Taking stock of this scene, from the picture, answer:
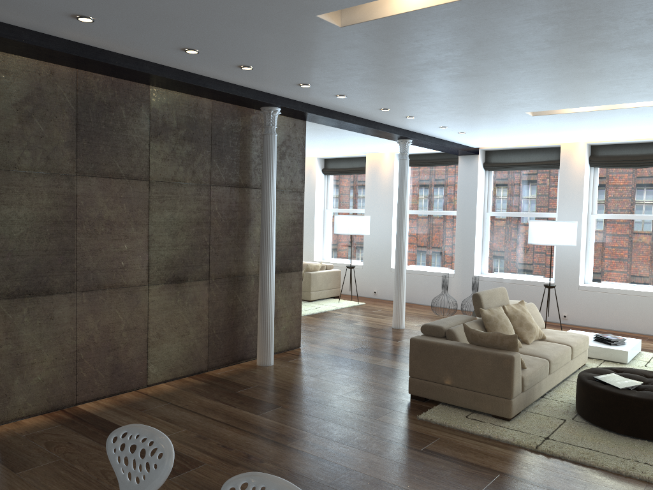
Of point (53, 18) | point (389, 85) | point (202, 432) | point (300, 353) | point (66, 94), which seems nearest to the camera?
point (53, 18)

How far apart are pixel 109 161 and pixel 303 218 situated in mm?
2737

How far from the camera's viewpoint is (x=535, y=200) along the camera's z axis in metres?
10.1

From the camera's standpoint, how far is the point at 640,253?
906 centimetres

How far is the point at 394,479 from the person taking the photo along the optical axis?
3723 mm

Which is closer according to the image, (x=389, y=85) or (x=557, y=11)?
(x=557, y=11)

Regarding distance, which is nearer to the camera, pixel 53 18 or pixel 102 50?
pixel 53 18

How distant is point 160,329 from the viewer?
559 cm

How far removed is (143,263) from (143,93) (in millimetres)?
1603

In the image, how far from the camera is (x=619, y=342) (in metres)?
7.11

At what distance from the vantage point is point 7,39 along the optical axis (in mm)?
3974

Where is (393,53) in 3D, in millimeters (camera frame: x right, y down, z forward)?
(526, -1494, 4424)

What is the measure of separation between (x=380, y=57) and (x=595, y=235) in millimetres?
6528

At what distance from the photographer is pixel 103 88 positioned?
499 centimetres

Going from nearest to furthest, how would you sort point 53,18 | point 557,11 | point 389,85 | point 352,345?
point 557,11
point 53,18
point 389,85
point 352,345

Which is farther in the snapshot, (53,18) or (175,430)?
(175,430)

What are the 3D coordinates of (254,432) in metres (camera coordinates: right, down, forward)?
(-0.56, 1.48, 4.45)

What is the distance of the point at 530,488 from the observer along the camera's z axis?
12.0ft

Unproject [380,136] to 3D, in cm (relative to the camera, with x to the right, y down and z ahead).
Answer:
(79, -159, 834)

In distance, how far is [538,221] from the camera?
851 centimetres

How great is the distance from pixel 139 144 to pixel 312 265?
6.18m

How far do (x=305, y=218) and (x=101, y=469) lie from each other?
948cm

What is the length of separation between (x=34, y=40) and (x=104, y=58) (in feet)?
1.81
